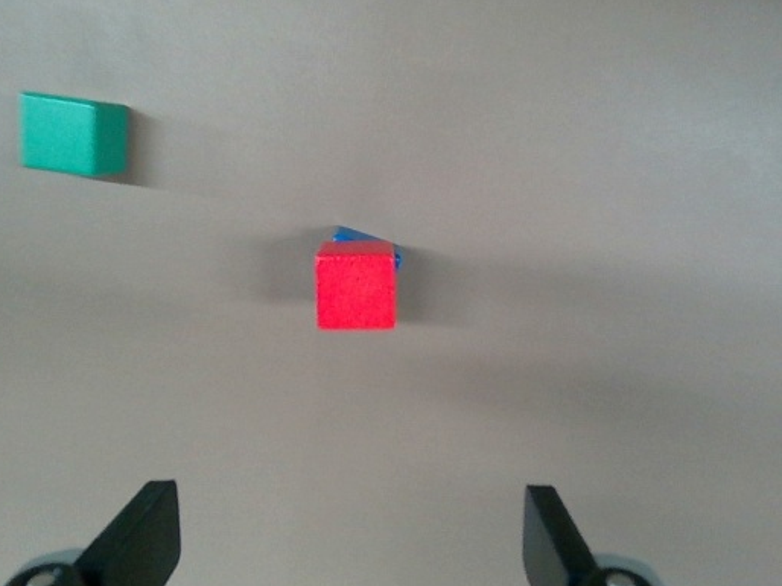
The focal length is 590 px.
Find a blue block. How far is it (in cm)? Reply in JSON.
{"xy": [343, 233], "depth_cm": 44.5}
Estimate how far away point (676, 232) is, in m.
0.46
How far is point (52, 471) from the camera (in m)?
0.50
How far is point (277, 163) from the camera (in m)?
0.44
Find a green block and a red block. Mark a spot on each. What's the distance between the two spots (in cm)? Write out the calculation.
Green block: pixel (69, 134), depth ≈ 38.7 cm
Red block: pixel (353, 271), depth ≈ 36.8 cm
Difference across the image ≈ 21.1 cm
Depth difference = 38.7 − 36.8 = 1.9 cm
Straight-line distance = √(difference across the image² + depth difference²) = √(21.1² + 1.9²) = 21.2 cm
